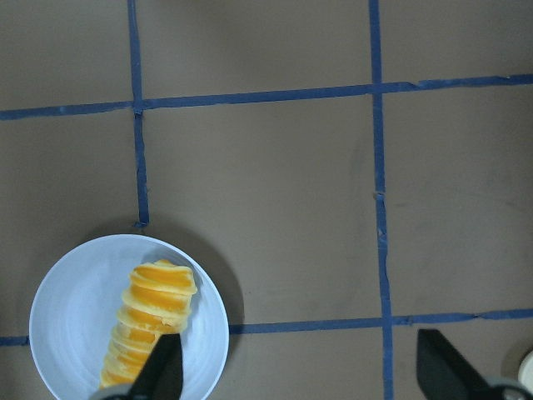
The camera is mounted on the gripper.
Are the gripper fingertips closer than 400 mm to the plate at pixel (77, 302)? yes
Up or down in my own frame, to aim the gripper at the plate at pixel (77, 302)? down
